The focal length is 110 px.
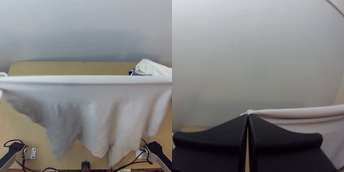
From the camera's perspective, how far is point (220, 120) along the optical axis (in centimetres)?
66.5

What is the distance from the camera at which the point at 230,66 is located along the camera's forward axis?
0.580 m

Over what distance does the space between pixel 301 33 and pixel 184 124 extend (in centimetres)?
100.1

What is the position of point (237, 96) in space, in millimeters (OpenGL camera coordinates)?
(-121, -59, -632)

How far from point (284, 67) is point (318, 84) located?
30.1 centimetres

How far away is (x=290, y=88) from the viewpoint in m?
0.665

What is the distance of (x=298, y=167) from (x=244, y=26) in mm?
606

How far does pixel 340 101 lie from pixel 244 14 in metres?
0.994

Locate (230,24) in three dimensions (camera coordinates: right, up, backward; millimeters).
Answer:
(-137, 330, -506)

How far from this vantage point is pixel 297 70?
635 millimetres

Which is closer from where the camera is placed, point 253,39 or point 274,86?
point 253,39

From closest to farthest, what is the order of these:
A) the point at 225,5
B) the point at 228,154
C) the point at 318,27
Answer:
1. the point at 228,154
2. the point at 225,5
3. the point at 318,27

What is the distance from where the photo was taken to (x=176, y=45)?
1.604ft

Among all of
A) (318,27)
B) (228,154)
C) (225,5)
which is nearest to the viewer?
(228,154)

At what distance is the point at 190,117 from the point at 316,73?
2.984 ft

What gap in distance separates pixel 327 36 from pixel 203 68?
2.757 ft

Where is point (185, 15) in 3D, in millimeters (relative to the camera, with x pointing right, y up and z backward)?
(-404, 419, -433)

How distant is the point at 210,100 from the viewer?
62.1cm

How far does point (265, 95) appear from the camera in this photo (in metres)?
0.656

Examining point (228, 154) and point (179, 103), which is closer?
point (228, 154)

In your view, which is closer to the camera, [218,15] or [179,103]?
[218,15]

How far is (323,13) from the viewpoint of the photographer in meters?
0.534

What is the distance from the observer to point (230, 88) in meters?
0.614
